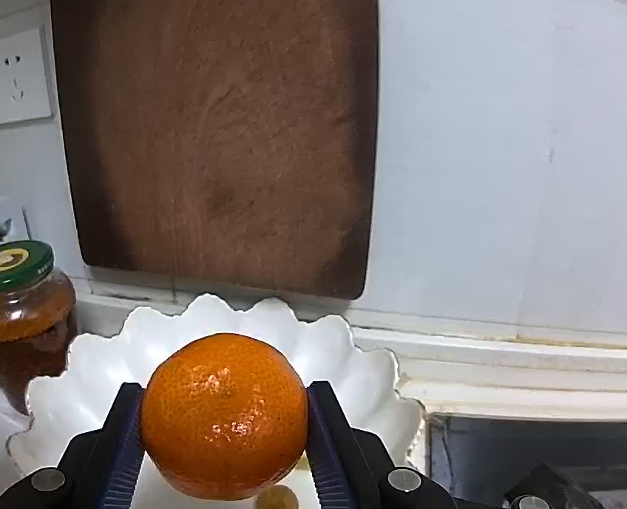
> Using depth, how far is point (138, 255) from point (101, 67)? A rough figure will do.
17 cm
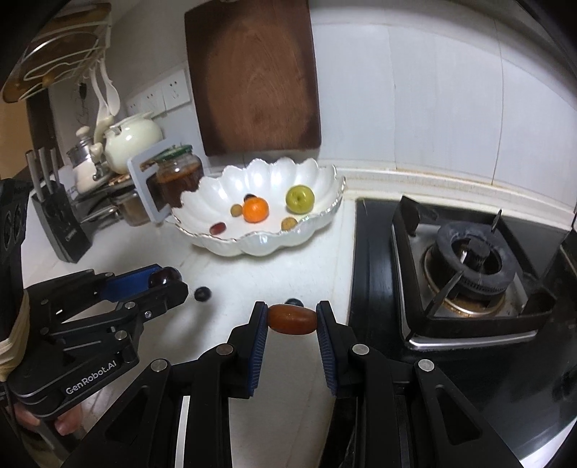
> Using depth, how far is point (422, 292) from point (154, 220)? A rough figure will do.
50 cm
